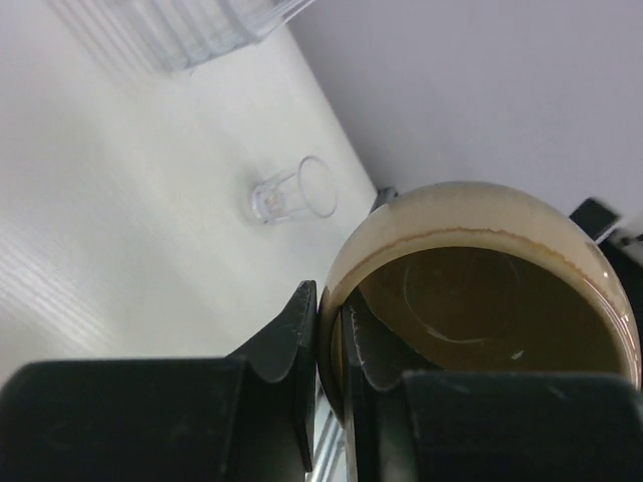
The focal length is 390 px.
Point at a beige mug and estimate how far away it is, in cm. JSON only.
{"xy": [485, 280], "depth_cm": 15.5}
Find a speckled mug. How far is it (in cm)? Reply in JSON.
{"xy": [463, 215], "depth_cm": 10.5}
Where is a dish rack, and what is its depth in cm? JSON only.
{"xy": [184, 32], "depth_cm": 37.6}
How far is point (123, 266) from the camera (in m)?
0.289
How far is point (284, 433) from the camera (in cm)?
6.1
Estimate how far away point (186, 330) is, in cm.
32.1
